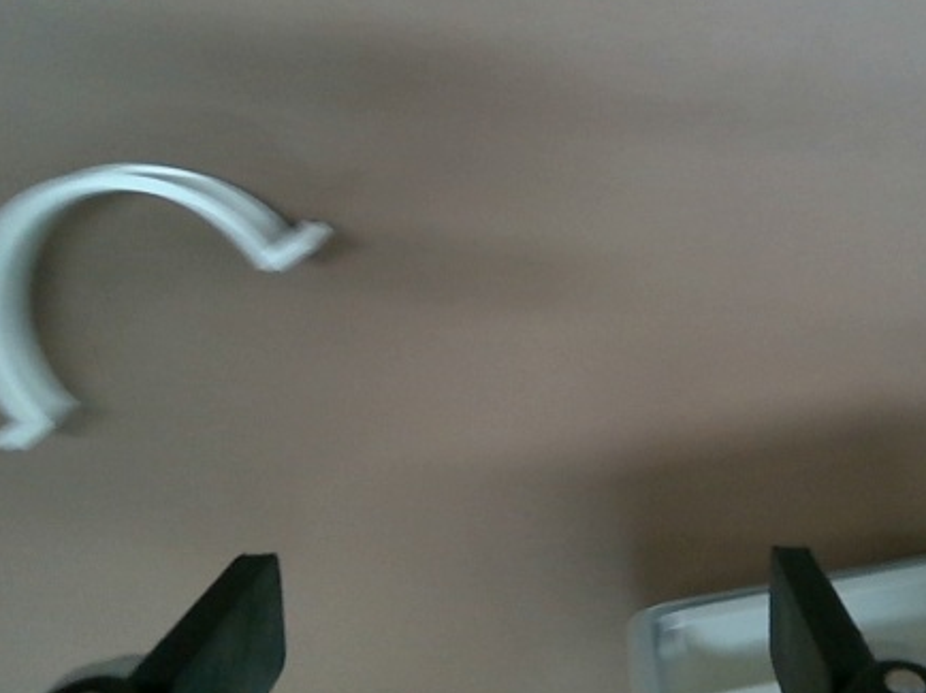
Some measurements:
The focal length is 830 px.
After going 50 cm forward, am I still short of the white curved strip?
No
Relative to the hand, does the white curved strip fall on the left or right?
left
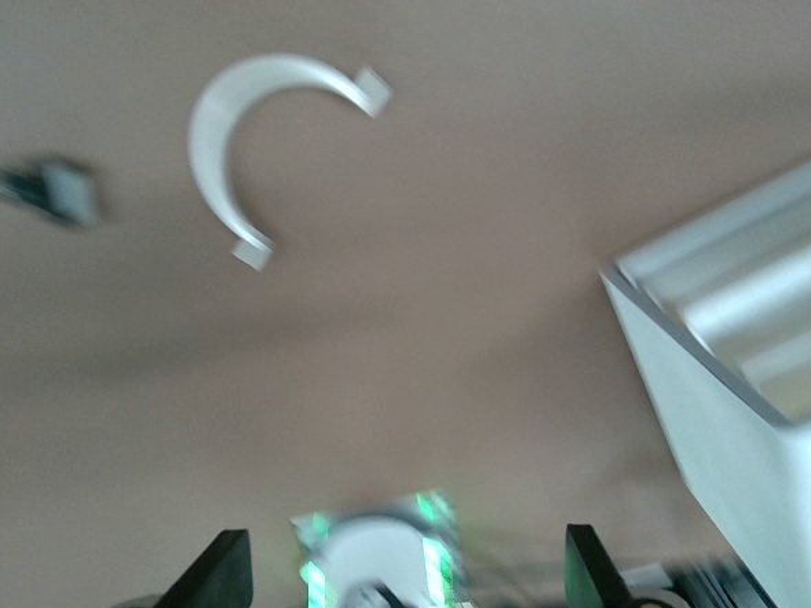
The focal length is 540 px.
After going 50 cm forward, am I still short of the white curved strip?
No
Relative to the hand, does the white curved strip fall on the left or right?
left
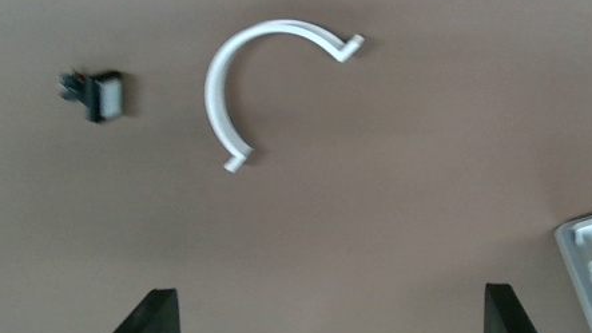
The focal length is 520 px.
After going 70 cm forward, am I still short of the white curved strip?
No
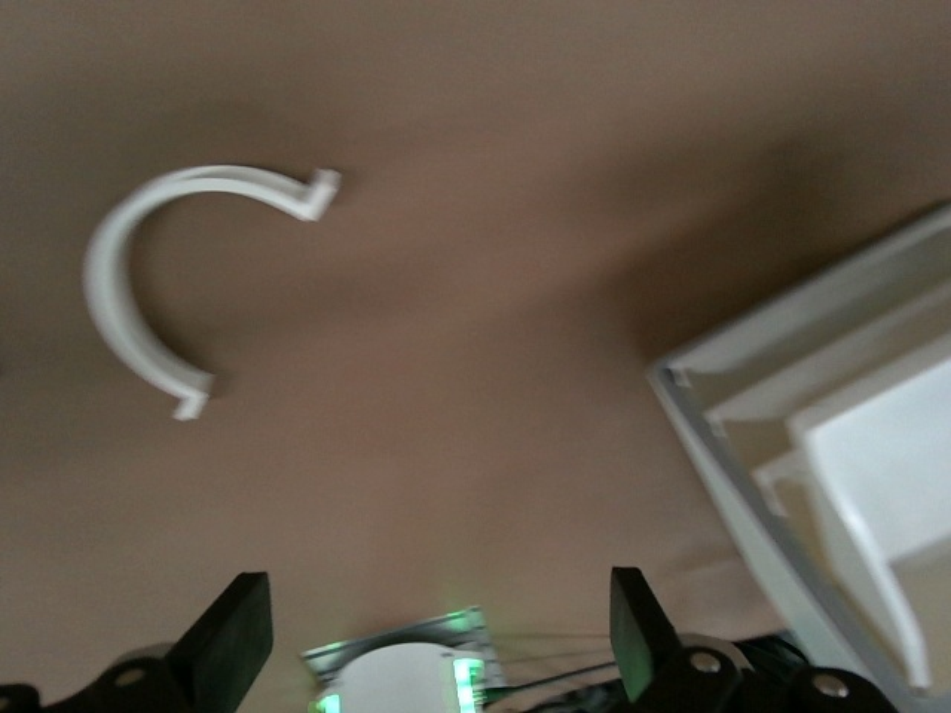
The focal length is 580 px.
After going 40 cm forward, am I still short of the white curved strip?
No
